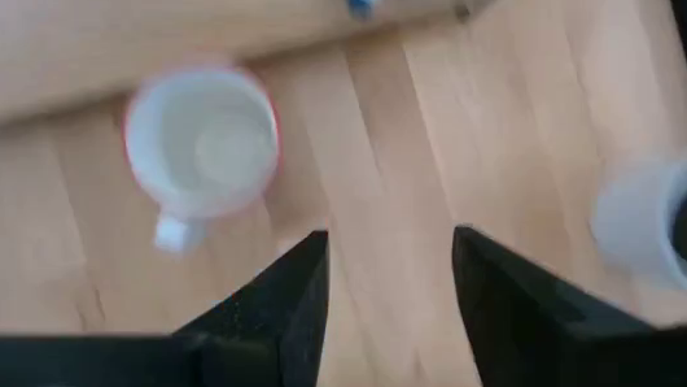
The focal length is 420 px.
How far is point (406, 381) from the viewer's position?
0.327m

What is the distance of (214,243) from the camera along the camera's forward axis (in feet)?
1.045

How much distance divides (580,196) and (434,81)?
0.497 feet

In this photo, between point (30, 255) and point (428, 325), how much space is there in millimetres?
302

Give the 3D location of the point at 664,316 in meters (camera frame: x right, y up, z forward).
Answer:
(0.262, -0.100, 0.339)

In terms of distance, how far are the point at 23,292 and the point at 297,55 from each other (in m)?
0.268

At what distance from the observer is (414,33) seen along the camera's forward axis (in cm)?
33.3

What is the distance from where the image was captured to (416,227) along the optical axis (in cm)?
33.0

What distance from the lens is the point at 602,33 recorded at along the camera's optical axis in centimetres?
34.3

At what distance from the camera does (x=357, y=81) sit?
0.329m

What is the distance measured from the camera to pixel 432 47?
0.334m

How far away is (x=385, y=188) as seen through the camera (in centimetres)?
32.9

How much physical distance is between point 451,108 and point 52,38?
283 millimetres

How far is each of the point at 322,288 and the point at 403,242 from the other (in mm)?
245

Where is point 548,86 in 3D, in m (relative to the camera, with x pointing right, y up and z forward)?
(0.170, 0.088, 0.339)

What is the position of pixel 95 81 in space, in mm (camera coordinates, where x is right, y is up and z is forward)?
(-159, 72, 267)

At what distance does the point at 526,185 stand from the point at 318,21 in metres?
0.206

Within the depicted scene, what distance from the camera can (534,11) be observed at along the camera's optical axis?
34.0 centimetres
